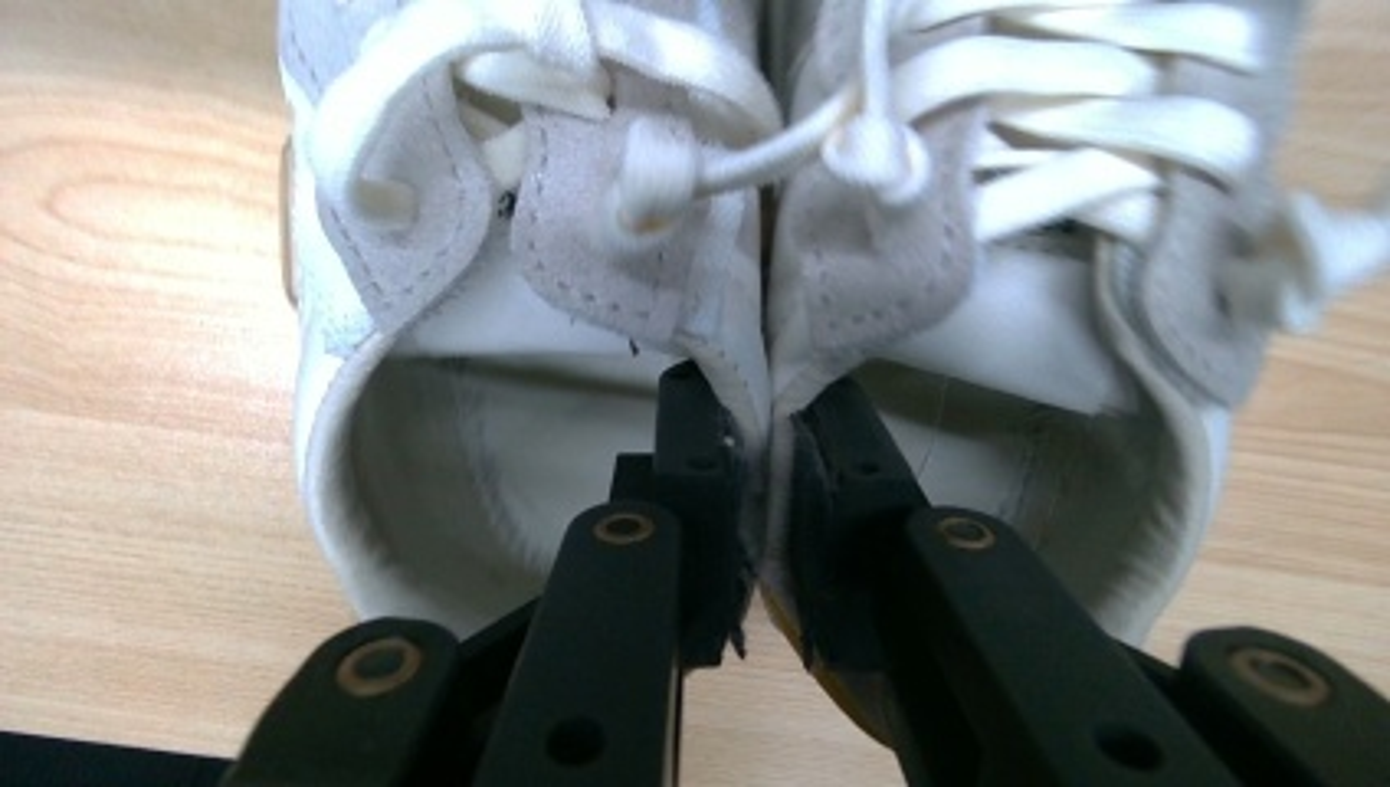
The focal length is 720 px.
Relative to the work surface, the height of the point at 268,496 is 0 millimeters.
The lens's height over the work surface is 145 millimeters.
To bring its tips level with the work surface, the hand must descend 39 millimeters.
